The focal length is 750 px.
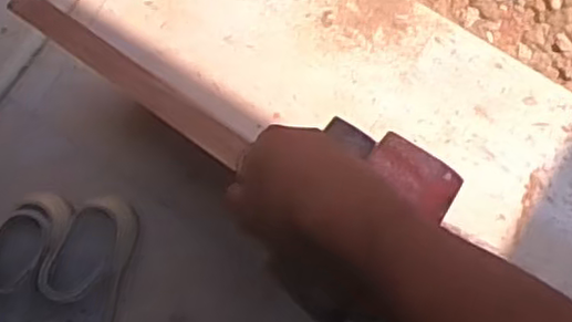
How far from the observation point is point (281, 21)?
122.3 centimetres

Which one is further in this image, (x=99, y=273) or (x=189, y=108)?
(x=99, y=273)

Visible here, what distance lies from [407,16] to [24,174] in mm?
756

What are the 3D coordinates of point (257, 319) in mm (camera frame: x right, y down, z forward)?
(-49, 269, 1262)

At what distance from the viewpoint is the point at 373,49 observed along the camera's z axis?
1.200m

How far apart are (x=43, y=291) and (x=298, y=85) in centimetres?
51.9

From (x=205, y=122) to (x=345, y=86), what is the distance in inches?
17.58

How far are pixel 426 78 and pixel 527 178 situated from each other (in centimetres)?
22.1

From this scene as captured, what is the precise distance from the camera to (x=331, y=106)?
1204mm

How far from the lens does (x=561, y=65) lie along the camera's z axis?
1.164 metres

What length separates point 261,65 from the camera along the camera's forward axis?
4.027ft

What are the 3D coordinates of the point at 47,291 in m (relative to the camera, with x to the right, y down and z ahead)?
(-0.373, 0.204, 1.161)

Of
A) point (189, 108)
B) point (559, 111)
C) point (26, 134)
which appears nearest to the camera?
point (189, 108)

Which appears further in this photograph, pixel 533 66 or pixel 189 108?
pixel 533 66

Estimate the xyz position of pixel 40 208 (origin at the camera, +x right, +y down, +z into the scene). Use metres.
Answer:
(-0.404, 0.078, 1.225)

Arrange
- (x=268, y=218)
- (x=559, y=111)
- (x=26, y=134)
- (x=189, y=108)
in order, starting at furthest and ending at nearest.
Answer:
(x=26, y=134) > (x=559, y=111) > (x=189, y=108) > (x=268, y=218)

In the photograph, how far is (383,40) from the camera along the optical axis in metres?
1.198

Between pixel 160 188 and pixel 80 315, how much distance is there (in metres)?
0.242

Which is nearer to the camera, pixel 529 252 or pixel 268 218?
pixel 268 218

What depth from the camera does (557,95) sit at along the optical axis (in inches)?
45.16

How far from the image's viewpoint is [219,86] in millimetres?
1236

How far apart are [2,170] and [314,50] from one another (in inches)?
24.70

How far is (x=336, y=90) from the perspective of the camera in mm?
1208
